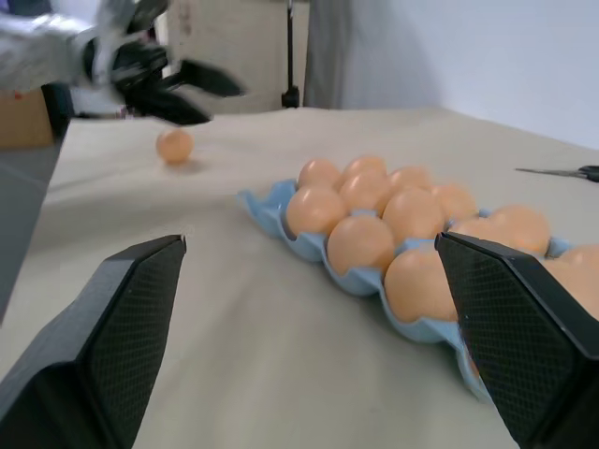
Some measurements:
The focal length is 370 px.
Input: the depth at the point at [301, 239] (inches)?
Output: roughly 9.6 in
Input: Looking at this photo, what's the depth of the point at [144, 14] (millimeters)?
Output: roughly 296 mm
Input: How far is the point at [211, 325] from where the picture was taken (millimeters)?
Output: roughly 205 mm
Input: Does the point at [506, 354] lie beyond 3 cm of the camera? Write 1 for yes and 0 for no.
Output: 1
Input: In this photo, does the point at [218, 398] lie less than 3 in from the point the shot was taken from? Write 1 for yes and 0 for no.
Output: 0
